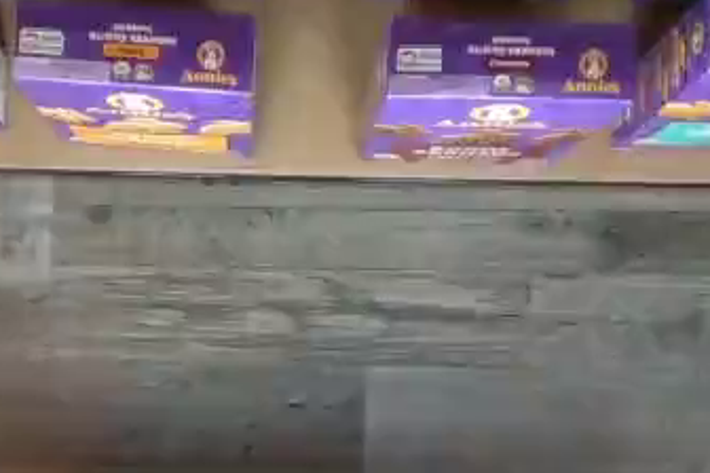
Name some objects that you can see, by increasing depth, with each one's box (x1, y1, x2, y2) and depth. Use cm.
purple macaroni box: [366, 17, 636, 163]; 72.3 cm
purple macaroni box: [15, 0, 256, 154]; 73.0 cm

